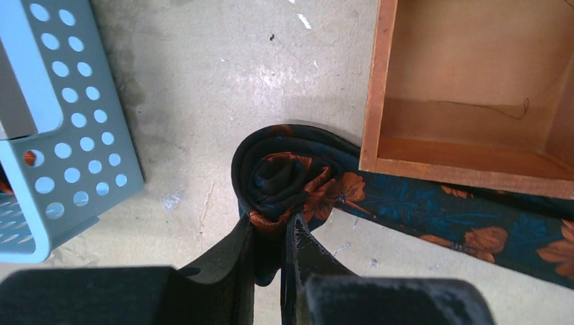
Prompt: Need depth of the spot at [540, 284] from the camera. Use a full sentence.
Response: The camera depth at the spot at [540, 284] is 0.168 meters.

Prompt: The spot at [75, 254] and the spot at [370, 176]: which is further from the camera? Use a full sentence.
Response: Of the two, the spot at [75, 254] and the spot at [370, 176], the farther is the spot at [75, 254].

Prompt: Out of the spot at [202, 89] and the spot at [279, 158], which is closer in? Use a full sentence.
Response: Of the spot at [202, 89] and the spot at [279, 158], the lower depth value goes to the spot at [279, 158].

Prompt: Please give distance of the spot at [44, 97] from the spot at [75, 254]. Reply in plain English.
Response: Straight-line distance, the spot at [44, 97] to the spot at [75, 254]: 0.194 meters.

